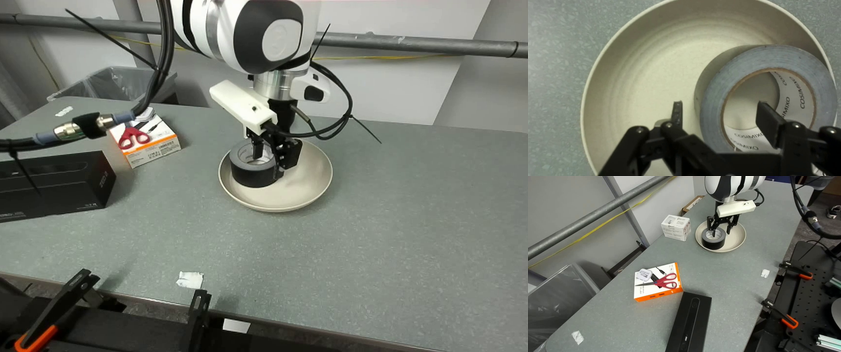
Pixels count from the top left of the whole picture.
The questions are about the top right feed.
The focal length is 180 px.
Question: For this image, determine the depth of the spot at pixel (x=570, y=27). Give it in inches.
Answer: Approx. 7.2 in.

Question: What's the distance to the cream plate at (x=650, y=71) from the camera position (inches)?
Answer: Approx. 7.5 in.

Question: The masking tape at (x=715, y=104) or the spot at pixel (x=740, y=124): which one is nearer the camera?
Answer: The masking tape at (x=715, y=104).

Question: Say the depth of the spot at pixel (x=802, y=10). Give it in inches.
Answer: Approx. 7.8 in.

